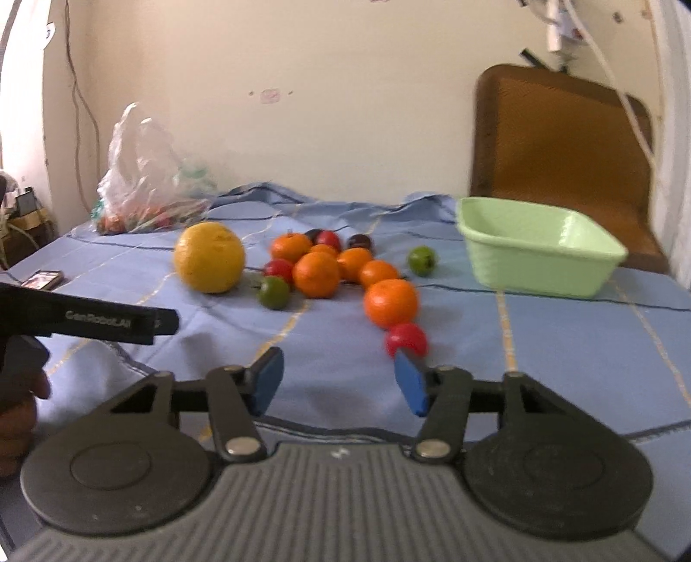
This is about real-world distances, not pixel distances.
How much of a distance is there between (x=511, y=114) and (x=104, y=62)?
2.954ft

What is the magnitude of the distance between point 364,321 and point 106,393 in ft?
0.605

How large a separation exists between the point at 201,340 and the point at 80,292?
0.678ft

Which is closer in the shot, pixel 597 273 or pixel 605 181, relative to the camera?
pixel 597 273

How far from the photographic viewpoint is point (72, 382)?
15.9 cm

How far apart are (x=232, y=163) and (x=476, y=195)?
1.434 feet

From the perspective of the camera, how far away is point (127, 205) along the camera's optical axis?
45.9cm

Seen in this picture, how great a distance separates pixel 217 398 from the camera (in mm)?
75

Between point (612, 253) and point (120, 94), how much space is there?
0.918m

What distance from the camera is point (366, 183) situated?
0.524 metres

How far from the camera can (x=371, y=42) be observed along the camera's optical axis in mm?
411

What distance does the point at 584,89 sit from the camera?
32.7 cm

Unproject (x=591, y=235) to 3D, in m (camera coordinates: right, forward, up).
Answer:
(0.285, 0.279, 0.050)

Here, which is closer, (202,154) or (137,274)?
(137,274)

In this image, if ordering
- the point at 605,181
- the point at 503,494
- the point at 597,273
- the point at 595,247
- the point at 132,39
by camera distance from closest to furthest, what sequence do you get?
the point at 503,494
the point at 597,273
the point at 595,247
the point at 605,181
the point at 132,39

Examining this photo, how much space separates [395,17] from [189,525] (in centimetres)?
58.1

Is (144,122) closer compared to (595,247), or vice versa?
(595,247)

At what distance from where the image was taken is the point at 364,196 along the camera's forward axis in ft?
1.752

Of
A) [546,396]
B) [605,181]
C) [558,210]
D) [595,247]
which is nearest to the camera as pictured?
[546,396]

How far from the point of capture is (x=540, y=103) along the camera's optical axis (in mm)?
362

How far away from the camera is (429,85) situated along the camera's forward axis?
0.423 metres

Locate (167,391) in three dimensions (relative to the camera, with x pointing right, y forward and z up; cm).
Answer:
(-4.5, 7.3, -3.0)

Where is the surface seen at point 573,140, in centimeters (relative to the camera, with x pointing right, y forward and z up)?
(36.8, 37.1, 21.7)
